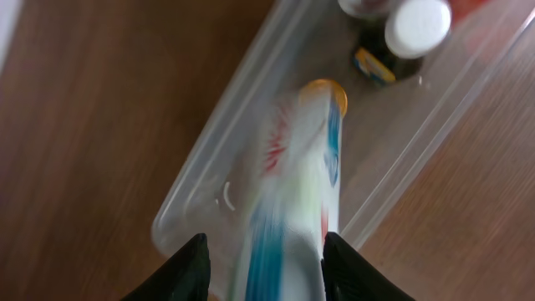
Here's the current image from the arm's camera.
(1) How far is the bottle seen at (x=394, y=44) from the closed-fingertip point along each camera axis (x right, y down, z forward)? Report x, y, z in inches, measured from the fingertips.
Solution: 2.8, -3.7, 2.3
